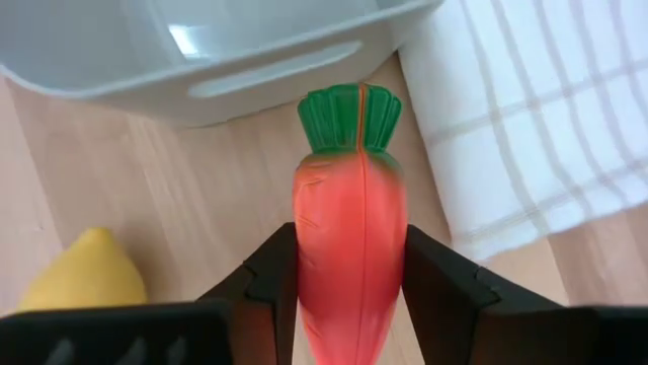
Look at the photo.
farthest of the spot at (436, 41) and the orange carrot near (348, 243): the spot at (436, 41)
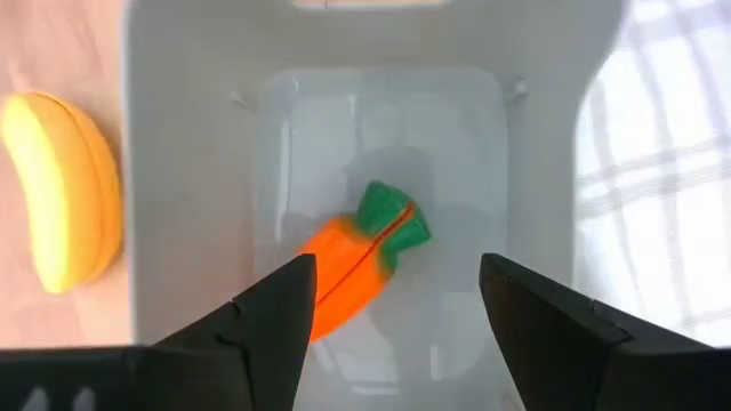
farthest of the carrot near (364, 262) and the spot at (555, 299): the carrot near (364, 262)
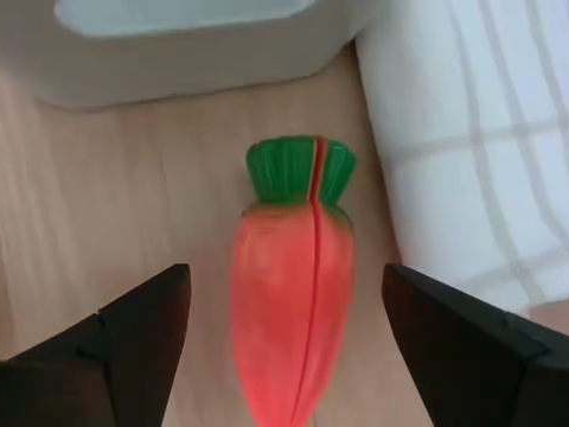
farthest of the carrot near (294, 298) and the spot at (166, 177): the spot at (166, 177)
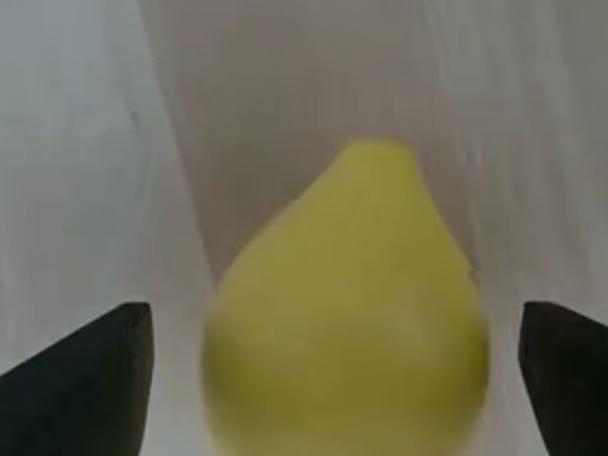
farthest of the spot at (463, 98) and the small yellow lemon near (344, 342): the spot at (463, 98)
